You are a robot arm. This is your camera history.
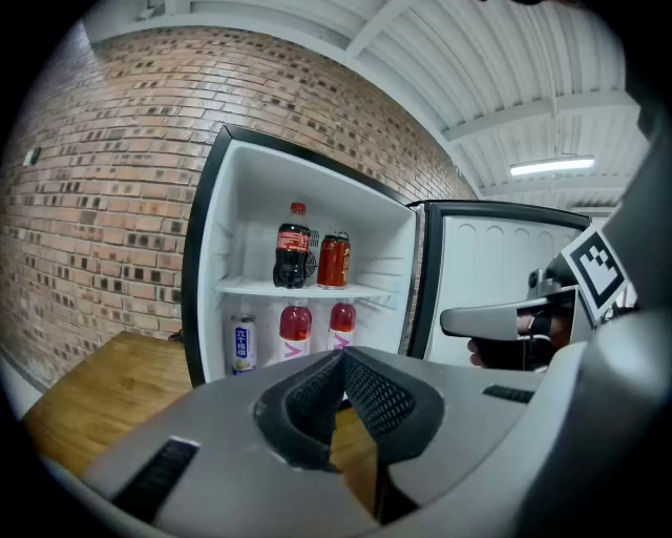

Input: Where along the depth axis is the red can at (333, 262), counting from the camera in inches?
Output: ~12.8 in
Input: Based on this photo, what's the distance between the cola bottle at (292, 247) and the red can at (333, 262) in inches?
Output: ~3.7 in
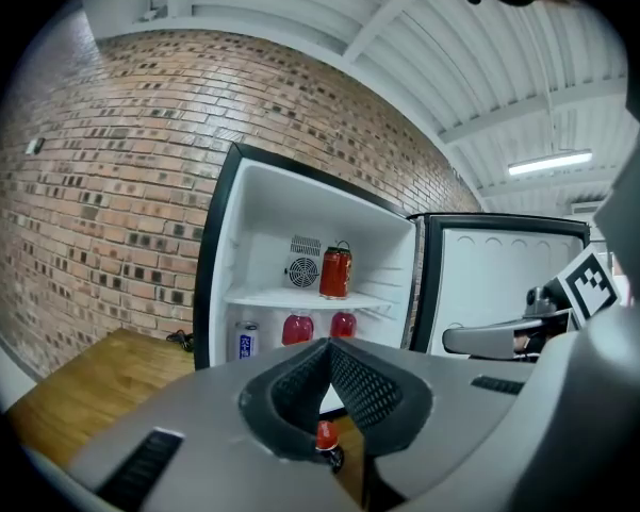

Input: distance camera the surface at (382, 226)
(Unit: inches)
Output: ~14.5 in
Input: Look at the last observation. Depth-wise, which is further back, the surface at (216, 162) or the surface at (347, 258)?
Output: the surface at (216, 162)
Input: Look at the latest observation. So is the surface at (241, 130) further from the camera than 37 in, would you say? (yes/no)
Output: no
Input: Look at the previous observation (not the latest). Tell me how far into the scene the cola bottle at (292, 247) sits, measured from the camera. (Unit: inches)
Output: ~10.4 in
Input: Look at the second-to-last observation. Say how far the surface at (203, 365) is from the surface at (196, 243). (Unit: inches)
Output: ~6.1 in
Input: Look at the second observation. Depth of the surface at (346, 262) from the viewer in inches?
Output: ~13.5 in
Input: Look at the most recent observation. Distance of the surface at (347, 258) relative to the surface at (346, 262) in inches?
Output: ~0.4 in
